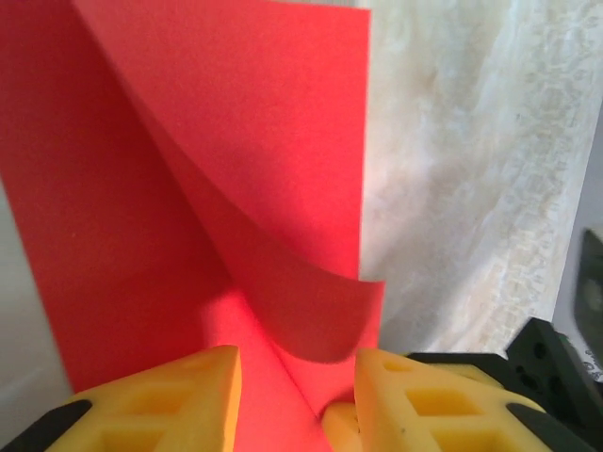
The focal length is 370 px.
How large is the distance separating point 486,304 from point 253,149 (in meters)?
0.24

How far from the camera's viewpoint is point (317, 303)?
11.1cm

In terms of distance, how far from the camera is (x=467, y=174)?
7.48 inches

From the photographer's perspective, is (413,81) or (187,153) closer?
(187,153)

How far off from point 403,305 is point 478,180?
85 millimetres

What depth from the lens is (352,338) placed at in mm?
127

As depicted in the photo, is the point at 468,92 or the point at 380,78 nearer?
the point at 380,78

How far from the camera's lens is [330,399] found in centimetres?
13.1

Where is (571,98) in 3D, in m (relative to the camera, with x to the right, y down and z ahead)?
(0.228, -0.108, 0.303)

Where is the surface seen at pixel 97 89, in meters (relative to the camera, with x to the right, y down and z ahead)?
(-0.035, -0.025, 0.066)

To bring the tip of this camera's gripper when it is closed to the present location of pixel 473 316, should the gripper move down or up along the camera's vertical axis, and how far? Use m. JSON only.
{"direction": "down", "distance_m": 0.026}

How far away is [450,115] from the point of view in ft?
0.54

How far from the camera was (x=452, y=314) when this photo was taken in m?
0.22

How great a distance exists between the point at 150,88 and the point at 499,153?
0.681ft

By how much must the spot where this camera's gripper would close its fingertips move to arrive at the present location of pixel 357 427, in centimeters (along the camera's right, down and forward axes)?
(1.8, 2.6, 1.7)

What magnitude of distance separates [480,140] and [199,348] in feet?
0.57

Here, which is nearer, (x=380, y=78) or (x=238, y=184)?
(x=238, y=184)

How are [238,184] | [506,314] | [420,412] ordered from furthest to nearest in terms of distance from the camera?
[506,314], [238,184], [420,412]

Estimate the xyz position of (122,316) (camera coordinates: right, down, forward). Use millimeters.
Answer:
(-36, 19, 78)

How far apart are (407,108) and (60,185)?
0.12m

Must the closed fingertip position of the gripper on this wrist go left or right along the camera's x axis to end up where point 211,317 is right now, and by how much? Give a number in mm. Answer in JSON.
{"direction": "left", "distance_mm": 22}

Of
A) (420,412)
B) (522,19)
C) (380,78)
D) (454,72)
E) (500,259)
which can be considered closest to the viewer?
(420,412)

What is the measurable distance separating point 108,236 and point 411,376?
66mm

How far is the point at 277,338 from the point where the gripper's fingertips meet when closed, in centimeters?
1.5

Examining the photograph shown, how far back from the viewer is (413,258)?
169 millimetres

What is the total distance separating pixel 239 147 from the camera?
0.09m

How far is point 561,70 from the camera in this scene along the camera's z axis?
264mm
